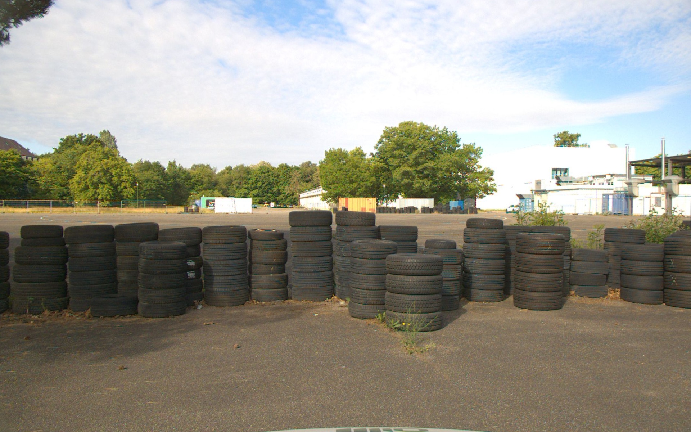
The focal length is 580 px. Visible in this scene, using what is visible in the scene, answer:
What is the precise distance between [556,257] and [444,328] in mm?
2233

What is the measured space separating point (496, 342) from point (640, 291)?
164 inches

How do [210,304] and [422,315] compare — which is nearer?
[422,315]

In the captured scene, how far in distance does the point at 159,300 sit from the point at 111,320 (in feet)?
2.33

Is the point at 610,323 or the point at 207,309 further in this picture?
the point at 207,309

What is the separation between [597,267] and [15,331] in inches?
335

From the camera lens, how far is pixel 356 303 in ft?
24.4

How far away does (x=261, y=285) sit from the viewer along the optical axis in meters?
8.62

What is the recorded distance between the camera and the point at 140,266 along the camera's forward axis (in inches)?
303

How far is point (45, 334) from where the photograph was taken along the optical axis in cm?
689

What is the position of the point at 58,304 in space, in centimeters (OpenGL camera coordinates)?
(-409, -122, -814)

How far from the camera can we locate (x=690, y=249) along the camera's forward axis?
872cm

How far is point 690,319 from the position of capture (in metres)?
7.69

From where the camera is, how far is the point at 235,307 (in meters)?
8.30

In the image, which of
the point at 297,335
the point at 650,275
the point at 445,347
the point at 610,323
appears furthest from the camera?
the point at 650,275

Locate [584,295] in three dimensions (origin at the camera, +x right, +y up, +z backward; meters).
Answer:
(3.84, -1.30, -9.57)

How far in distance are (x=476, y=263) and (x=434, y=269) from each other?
2.35 meters

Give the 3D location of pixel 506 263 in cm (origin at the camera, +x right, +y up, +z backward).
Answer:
(237, -73, -883)

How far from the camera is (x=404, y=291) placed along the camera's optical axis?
6.66 meters

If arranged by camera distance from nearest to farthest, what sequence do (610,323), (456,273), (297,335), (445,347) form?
(445,347) < (297,335) < (610,323) < (456,273)

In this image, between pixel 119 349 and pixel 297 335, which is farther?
pixel 297 335

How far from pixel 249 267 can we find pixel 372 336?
9.43 feet

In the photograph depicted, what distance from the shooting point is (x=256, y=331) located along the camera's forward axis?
6778mm
